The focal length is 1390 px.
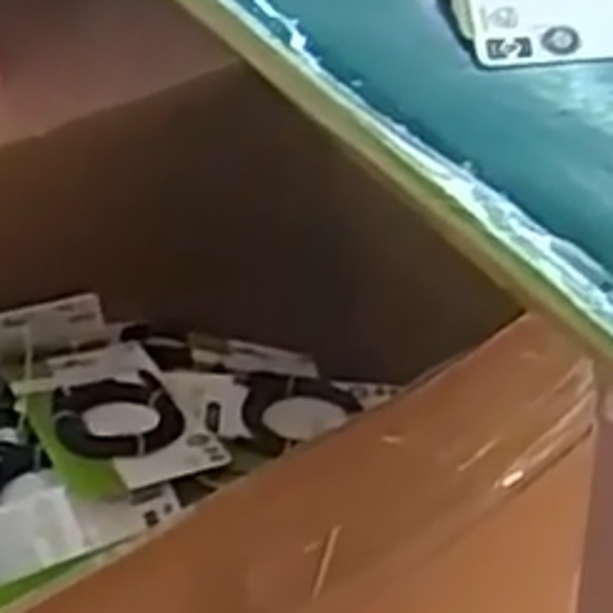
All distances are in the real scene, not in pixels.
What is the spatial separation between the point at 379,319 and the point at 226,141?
23.5 centimetres

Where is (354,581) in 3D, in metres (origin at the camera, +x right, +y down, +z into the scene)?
(0.029, 0.165, 0.835)

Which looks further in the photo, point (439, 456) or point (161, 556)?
point (439, 456)

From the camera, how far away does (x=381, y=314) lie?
1136 mm

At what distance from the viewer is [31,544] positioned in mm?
831

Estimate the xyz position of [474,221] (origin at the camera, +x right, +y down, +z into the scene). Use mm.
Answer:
(56, -28, 462)

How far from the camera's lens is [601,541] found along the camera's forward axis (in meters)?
1.318

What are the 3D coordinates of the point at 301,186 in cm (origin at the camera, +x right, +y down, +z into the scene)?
(-0.4, -8.9, 103.0)

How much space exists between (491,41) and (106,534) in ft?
1.391

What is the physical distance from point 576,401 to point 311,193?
260 millimetres

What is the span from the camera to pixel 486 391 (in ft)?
2.707

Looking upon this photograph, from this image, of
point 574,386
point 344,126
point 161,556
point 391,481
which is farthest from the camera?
point 574,386

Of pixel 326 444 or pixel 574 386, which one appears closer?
pixel 326 444

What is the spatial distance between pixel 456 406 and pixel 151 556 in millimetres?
200

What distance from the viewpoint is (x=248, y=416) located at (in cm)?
93.9

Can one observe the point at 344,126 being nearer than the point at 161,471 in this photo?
Yes

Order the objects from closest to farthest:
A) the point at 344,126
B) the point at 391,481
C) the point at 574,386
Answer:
the point at 344,126
the point at 391,481
the point at 574,386

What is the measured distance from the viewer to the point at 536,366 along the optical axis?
850 millimetres

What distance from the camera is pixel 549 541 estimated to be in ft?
3.216

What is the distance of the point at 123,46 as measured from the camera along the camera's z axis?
202.2cm

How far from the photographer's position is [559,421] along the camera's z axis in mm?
902

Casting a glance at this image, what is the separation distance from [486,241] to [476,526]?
18.36 inches

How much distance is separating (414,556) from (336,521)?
0.306 ft
